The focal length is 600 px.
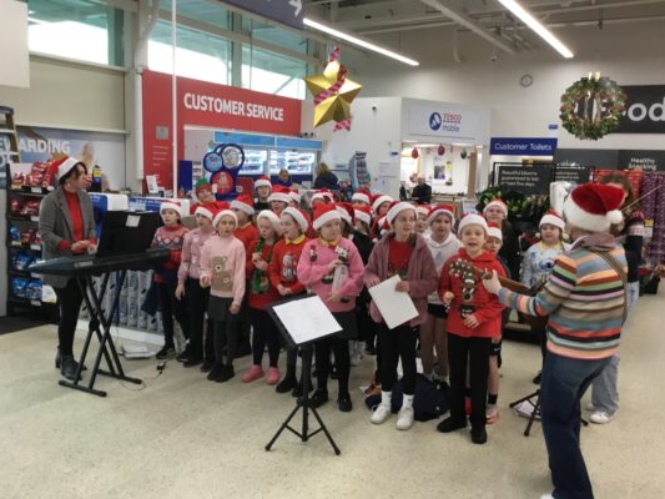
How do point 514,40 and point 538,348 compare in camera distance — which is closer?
point 538,348

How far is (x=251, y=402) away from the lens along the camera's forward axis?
13.8 ft

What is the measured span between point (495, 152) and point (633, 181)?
3.12 m

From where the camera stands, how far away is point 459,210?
26.3 ft

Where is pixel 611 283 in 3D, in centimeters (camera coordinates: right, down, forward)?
(124, 15, 269)

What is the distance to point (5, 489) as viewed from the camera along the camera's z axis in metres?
3.00

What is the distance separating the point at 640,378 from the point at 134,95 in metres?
8.79

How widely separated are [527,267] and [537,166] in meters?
2.64

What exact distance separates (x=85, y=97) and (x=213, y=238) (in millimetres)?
6520

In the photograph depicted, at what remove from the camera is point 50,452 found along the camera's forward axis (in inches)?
134

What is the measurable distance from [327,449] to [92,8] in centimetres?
905

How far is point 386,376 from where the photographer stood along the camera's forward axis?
3921 mm

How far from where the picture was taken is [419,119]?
13407 mm

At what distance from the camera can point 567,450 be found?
282cm

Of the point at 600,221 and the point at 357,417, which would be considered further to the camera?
the point at 357,417

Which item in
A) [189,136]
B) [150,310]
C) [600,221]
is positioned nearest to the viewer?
[600,221]

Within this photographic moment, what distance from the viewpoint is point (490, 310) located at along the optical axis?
3520mm

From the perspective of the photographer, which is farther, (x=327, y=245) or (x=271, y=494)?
(x=327, y=245)

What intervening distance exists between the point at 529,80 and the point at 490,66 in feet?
3.63

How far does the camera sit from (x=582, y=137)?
7735 millimetres

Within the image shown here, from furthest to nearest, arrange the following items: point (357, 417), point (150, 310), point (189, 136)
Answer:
point (189, 136)
point (150, 310)
point (357, 417)

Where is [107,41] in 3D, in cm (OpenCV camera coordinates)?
(-386, -357, 1018)

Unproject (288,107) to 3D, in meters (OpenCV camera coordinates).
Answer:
(-0.99, -3.20, 13.47)
